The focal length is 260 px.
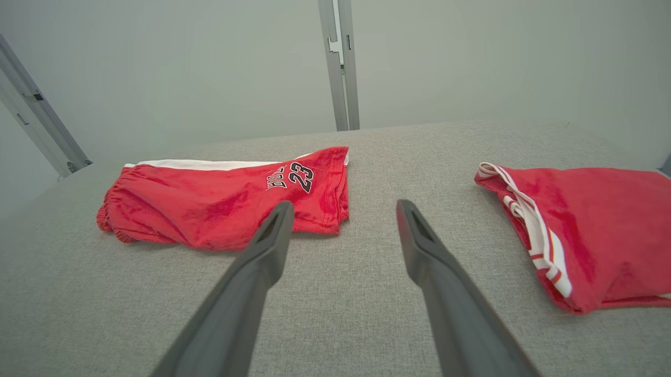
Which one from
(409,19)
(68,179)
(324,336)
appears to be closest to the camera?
(324,336)

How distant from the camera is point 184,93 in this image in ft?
2.60

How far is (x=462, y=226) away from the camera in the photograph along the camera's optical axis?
0.856 feet

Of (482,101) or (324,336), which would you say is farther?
(482,101)

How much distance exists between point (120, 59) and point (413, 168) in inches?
36.11

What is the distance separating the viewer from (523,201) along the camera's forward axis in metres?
0.24

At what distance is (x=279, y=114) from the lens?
809 mm

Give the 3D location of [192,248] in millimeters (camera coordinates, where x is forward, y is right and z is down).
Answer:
(284, -157, 67)

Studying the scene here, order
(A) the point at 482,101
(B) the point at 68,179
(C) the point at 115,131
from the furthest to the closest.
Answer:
(C) the point at 115,131, (A) the point at 482,101, (B) the point at 68,179

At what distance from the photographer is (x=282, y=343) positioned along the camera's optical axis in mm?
202

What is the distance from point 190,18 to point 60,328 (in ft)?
2.43

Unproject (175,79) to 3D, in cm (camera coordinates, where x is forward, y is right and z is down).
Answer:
(77.0, -48.1, -32.6)

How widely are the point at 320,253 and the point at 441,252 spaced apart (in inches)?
7.40

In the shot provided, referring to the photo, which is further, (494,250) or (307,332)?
(494,250)

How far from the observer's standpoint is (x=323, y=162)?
347 mm

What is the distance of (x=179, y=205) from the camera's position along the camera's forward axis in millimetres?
272

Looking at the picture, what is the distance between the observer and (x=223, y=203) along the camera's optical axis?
11.11 inches

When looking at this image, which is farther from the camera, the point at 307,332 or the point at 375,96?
the point at 375,96

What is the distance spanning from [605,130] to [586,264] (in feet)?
2.79

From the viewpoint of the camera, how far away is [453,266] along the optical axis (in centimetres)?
7.6

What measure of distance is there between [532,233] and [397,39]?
0.61 m

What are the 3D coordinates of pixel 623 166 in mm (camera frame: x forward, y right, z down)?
(313, 370, -27)

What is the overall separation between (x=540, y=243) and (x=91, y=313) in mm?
417
